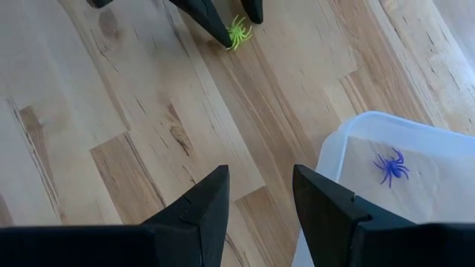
Which side of the yellow-green plastic spider seen at (240, 36) is the purple spider seen at (393, 167) on, left or right?
right
If I put my fingers on the right side of the purple spider seen at (393, 167), from the camera's view, are they between the purple spider seen at (393, 167) and the yellow-green plastic spider seen at (240, 36)?
no
